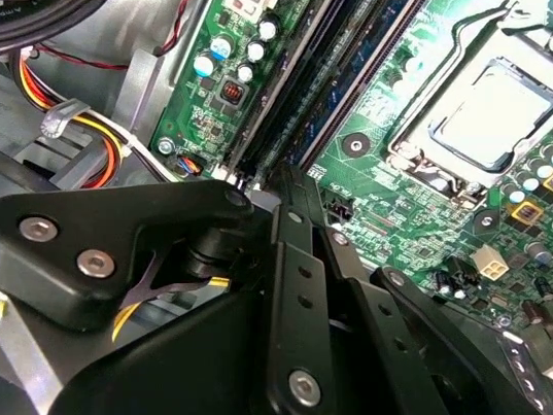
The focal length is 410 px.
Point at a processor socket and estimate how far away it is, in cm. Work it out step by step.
Location: (499, 93)
Edge pixels: (433, 75), (539, 142)
Size in the image = √((539 - 433)² + (142 - 75)²) = 125 px
Actual size ≈ 5.2 cm
Depth = focal length · actual size / size in the image = 410 · 5.2 / 125 = 17.1 cm
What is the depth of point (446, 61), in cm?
15.6
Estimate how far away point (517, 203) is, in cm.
18.2
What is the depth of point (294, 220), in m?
0.122
